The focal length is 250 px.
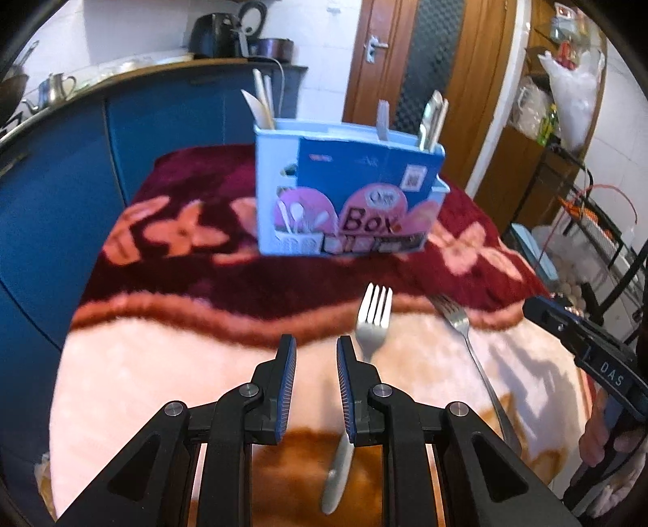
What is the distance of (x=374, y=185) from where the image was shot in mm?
185

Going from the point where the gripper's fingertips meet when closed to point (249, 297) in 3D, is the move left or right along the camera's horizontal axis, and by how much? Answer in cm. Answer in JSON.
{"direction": "left", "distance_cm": 5.4}

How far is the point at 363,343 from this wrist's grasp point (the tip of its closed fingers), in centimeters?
5.8

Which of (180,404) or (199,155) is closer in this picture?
(180,404)

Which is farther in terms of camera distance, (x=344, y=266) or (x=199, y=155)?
(x=199, y=155)

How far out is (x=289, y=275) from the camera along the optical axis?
0.213 meters

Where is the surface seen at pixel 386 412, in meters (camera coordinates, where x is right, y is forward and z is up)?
(0.021, 0.068, -0.042)

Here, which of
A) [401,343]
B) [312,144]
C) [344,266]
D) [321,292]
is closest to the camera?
[312,144]

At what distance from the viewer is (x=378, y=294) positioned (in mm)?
201

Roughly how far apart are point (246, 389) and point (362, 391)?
0.129ft

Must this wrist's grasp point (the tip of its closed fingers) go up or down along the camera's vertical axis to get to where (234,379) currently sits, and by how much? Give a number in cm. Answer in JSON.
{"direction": "down", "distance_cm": 3.2}

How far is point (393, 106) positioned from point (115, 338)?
1.540 meters

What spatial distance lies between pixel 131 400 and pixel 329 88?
1.604 metres

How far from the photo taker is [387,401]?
70 mm

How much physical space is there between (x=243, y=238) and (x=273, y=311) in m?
0.110

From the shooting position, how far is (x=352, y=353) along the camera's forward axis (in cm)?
10.0

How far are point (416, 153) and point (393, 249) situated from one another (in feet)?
0.357

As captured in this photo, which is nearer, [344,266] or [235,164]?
[344,266]

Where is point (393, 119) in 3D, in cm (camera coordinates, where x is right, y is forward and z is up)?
(43.2, 119.7, 91.7)

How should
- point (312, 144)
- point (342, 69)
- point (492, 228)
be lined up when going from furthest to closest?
point (342, 69) → point (492, 228) → point (312, 144)

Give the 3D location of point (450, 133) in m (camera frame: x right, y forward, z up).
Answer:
(0.777, 1.141, 0.841)

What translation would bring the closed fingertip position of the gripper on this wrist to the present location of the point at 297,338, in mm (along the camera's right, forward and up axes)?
(-15, 43, -9)

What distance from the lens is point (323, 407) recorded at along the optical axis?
0.143 m

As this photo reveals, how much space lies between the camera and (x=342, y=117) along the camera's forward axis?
126.0cm

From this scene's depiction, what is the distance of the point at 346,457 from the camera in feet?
0.397

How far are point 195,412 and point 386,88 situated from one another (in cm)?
154.5

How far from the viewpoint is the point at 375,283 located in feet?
0.720
